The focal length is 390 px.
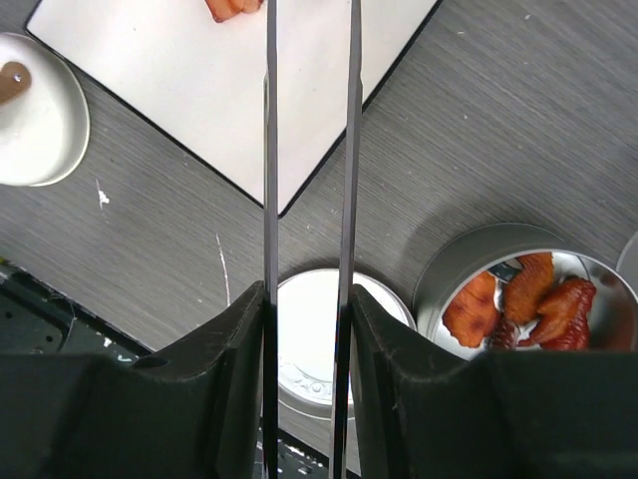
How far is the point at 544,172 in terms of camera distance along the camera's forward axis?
278 millimetres

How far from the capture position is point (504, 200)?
286 millimetres

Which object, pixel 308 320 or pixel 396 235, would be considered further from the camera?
pixel 308 320

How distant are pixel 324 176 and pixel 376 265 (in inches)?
3.18

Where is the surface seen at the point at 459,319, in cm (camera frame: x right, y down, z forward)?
(10.8, 5.6, 28.9)

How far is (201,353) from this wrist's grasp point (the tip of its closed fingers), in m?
0.07

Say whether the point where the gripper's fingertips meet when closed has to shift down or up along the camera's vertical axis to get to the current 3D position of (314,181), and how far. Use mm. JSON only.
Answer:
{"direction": "up", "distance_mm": 65}

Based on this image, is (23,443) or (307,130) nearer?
(23,443)

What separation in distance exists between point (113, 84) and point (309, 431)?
1.070 ft

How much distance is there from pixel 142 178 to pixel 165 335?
13.7 cm

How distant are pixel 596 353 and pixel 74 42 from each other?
13.00 inches

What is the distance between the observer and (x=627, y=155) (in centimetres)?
27.0

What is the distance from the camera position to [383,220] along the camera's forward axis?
0.30 m

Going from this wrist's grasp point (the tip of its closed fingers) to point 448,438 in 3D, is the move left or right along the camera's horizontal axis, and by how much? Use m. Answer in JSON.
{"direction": "right", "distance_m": 0.017}

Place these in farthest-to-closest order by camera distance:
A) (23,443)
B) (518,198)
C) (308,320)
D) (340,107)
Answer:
(308,320) → (518,198) → (340,107) → (23,443)

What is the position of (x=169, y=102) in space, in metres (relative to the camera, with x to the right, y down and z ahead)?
(-0.101, -0.099, 0.273)

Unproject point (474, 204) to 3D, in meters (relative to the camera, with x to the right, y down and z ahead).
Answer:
(0.119, -0.030, 0.289)

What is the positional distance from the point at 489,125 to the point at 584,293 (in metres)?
0.14

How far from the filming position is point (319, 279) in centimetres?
31.2

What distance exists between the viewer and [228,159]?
276 mm

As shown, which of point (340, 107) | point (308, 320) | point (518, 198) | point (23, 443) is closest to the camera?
point (23, 443)

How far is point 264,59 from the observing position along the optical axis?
0.26 metres

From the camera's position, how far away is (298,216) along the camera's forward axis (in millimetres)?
302

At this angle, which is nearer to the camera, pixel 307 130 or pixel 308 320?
pixel 307 130

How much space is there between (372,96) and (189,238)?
0.577ft

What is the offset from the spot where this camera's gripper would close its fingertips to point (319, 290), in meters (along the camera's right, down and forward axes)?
(0.007, 0.020, 0.166)

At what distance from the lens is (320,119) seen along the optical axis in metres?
0.27
